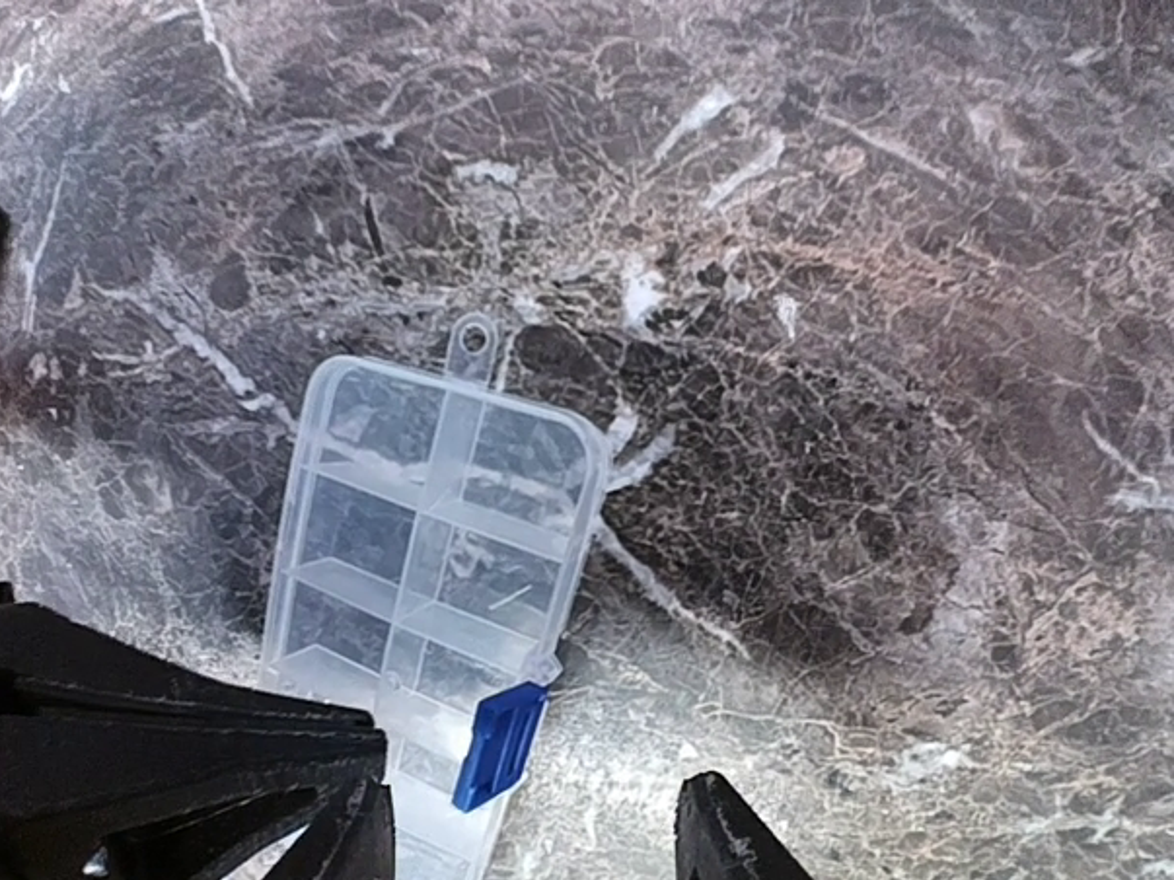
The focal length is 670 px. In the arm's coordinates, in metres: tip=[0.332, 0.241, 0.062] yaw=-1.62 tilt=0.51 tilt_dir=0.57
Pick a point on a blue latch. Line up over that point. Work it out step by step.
Blue latch: pixel (505, 721)
Going straight down, the gripper lands at: (606, 695)
Error right in the picture ≈ -0.012 m
Error up in the picture ≈ 0.004 m
Picture right, in the arm's axes = (cos(yaw), sin(yaw)) = (cos(-1.62), sin(-1.62)) = (-0.049, -0.999)
Picture up, in the arm's axes = (-sin(yaw), cos(yaw)) = (0.999, -0.049)
Move = error right * picture right + error up * picture up = -0.012 * (-0.049, -0.999) + 0.004 * (0.999, -0.049) = (0.005, 0.012) m
Goal = tip + move = (0.332, 0.241) + (0.005, 0.012) = (0.337, 0.253) m
Length of the move = sqrt(0.005^2 + 0.012^2) = 0.013 m
Already lined up (within 0.02 m)? 0.013 < 0.02, so yes
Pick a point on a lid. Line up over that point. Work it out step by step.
Lid: pixel (444, 497)
Going straight down, the gripper lands at: (606, 695)
Error right in the picture ≈ -0.038 m
Error up in the picture ≈ 0.043 m
Picture right, in the arm's axes = (cos(yaw), sin(yaw)) = (cos(-1.62), sin(-1.62)) = (-0.049, -0.999)
Picture up, in the arm's axes = (-sin(yaw), cos(yaw)) = (0.999, -0.049)
Move = error right * picture right + error up * picture up = -0.038 * (-0.049, -0.999) + 0.043 * (0.999, -0.049) = (0.045, 0.036) m
Goal = tip + move = (0.332, 0.241) + (0.045, 0.036) = (0.377, 0.277) m
Length of the move = sqrt(0.045^2 + 0.036^2) = 0.058 m
Already lined up (within 0.02 m)? 0.058 >= 0.02, so no
